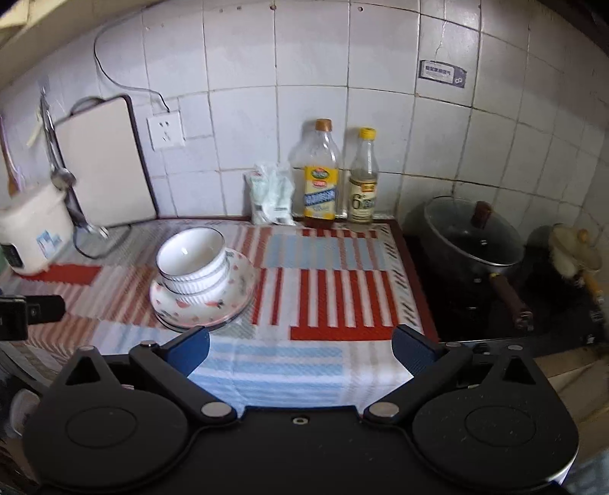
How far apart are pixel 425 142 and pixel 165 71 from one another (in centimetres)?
62.1

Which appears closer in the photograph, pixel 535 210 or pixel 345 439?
pixel 345 439

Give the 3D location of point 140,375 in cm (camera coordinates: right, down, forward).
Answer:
(-5.0, 3.6, 7.4)

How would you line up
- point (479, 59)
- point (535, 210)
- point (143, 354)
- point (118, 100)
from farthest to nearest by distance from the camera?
1. point (535, 210)
2. point (118, 100)
3. point (479, 59)
4. point (143, 354)

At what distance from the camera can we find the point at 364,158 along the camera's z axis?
0.568 meters

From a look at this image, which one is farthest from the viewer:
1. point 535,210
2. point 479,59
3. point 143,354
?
point 535,210

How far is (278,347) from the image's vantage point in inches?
17.40

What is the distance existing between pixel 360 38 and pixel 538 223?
2.582 ft

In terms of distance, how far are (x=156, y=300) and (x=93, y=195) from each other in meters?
0.463

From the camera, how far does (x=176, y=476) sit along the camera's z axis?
0.036 m

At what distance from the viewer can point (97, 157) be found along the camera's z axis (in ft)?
1.872

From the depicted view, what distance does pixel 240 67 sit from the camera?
480 millimetres

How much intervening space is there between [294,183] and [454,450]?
0.664m

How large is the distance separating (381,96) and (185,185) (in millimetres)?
525

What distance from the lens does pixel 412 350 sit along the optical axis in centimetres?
10.8

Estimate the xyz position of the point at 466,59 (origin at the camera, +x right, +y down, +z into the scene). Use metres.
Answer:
(0.370, -0.447, 0.416)

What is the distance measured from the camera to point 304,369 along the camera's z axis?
0.413 meters

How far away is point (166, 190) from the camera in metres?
0.688

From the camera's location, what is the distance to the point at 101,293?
0.522m

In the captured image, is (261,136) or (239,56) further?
(261,136)

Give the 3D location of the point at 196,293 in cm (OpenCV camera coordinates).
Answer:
(-16.2, 4.9, 42.9)

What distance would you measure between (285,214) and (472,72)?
57.5 cm

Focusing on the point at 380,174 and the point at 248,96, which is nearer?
the point at 248,96
